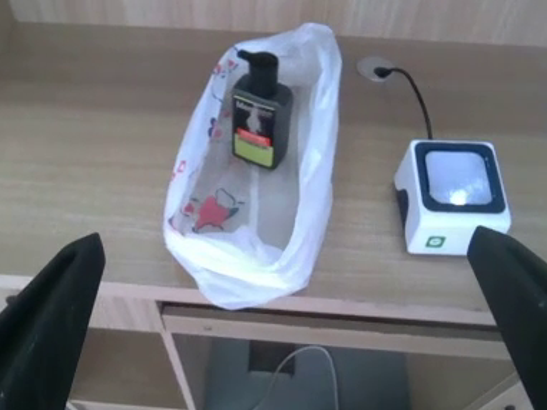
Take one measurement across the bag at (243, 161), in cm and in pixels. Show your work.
Real size: about 14.9 cm
Endpoints: (180, 151), (331, 176)
Size in the image = sqrt((331 - 180)^2 + (176 - 151)^2) = 153 px
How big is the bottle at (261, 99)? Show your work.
Real size: about 12.7 cm
Endpoints: (258, 163), (265, 51)
Size in the image = sqrt((265 - 258)^2 + (163 - 51)^2) = 112 px
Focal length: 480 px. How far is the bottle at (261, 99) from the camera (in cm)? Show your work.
Depth = focal length * real size / size in the image = 480 * 12.7 / 112 = 54.4 cm
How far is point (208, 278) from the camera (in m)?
0.440
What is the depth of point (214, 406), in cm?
113.8
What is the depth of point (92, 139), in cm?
60.9
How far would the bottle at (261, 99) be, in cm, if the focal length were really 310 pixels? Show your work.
Depth = focal length * real size / size in the image = 310 * 12.7 / 112 = 35.2 cm
